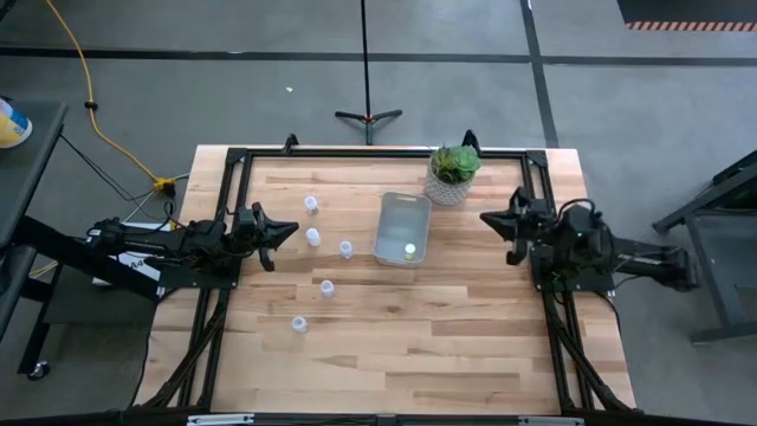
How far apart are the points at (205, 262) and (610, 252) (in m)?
0.92
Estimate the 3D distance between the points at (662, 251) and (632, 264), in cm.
7.9
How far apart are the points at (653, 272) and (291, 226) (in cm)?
85.5
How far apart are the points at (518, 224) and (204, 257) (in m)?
0.74
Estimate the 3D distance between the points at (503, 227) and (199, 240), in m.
0.65
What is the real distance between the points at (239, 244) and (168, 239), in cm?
16.3
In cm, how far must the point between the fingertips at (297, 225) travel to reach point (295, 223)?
0.8
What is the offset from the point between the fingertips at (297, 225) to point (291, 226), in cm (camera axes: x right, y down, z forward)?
-1.5, 0.3, 0.3
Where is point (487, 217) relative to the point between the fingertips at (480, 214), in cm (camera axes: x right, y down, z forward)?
1.3, 0.5, -1.1
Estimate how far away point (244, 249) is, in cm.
86.0
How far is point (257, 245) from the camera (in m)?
0.86
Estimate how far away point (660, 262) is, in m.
0.81
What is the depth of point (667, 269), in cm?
82.5
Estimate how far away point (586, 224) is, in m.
0.75
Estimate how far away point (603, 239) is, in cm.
82.5
